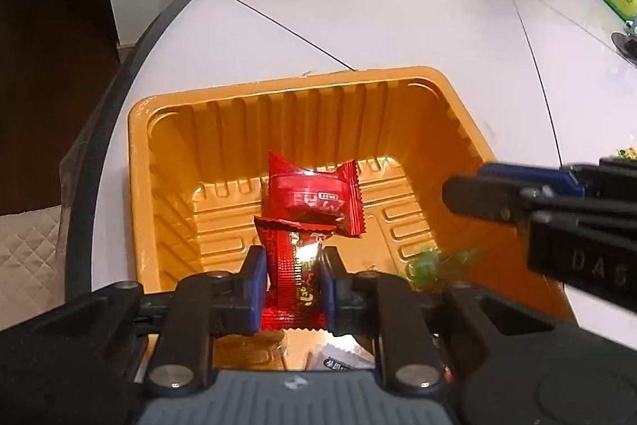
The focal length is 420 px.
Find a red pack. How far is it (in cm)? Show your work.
Pixel: (301, 194)
Opposite edges: (268, 189), (361, 199)
Size in pixels = √((361 − 268)² + (199 − 189)²) = 94 px
Physical size ≈ 6.3 cm
Distance = focal length × physical size / size in pixels = 420 × 6.3 / 94 = 28.1 cm
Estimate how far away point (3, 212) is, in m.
1.028
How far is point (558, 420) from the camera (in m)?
0.042
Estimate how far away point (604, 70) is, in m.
0.451
